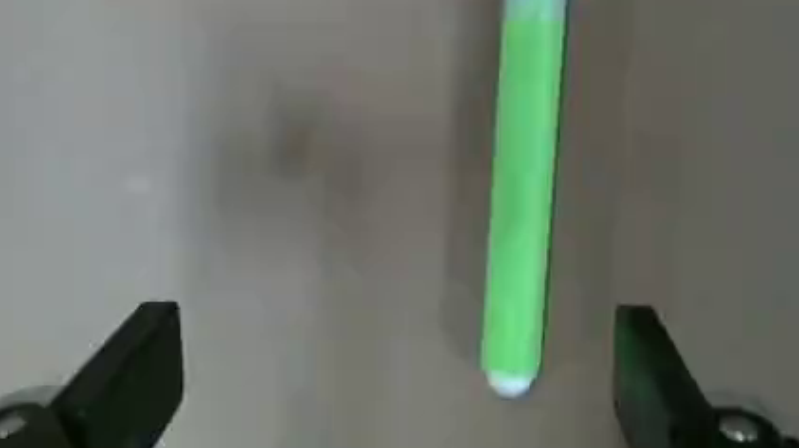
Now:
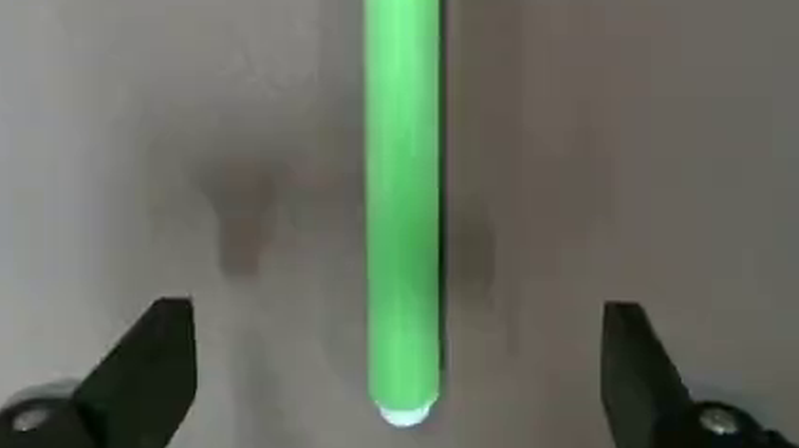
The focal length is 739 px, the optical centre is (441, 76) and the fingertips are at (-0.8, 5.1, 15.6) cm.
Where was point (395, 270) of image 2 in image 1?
[510, 256]
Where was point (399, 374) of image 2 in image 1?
[509, 346]
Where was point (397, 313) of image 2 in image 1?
[509, 292]
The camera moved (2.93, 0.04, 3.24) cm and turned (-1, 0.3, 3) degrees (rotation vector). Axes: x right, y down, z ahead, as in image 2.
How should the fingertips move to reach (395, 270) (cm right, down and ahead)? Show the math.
In image 1: (510, 256)
Lens distortion: small
With the camera's turn undone = (510, 256) rotated by (1, -0.3, -3) degrees = (515, 239)
Shift in x = 515 - 395 = 120 px
Pixels from centre = 515 - 441 = 74 px
Depth = (focal length · move right - pixels from centre · move ahead) / shift = (739 · 2.93 - 74 · 3.24) / 120 = (2165.27 - 239.76) / 120 = 1925.51 / 120 = 16.0 cm
Right of the camera = (x - centre x) · depth / focal length = (395 - 441) · 16.0 / 739 = -1.0 cm
Down from the camera = (y - centre y) · depth / focal length = (270 - 76) · 16.0 / 739 = 4.2 cm
Offset = (right, down, depth) - fingertips = (-1.0, 4.2, 16.0) - (-0.8, 5.1, 15.6) = (-0.2, -0.9, 0.4) cm
Is that point where the fingertips would close? maybe
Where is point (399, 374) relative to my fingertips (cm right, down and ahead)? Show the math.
In image 1: (509, 346)
Lens distortion: small
With the camera's turn undone = (509, 346) rotated by (1, -0.3, -3) degrees = (518, 328)
Shift in x = 518 - 399 = 119 px
Pixels from centre = 518 - 441 = 77 px
Depth = (focal length · move right - pixels from centre · move ahead) / shift = (739 · 2.93 - 77 · 3.24) / 119 = (2165.27 - 249.48) / 119 = 1915.79 / 119 = 16.1 cm
Right of the camera = (x - centre x) · depth / focal length = (399 - 441) · 16.1 / 739 = -0.9 cm
Down from the camera = (y - centre y) · depth / focal length = (374 - 76) · 16.1 / 739 = 6.5 cm
Offset = (right, down, depth) - fingertips = (-0.9, 6.5, 16.1) - (-0.8, 5.1, 15.6) = (-0.1, 1.4, 0.5) cm
Is that point where the fingertips would close? maybe
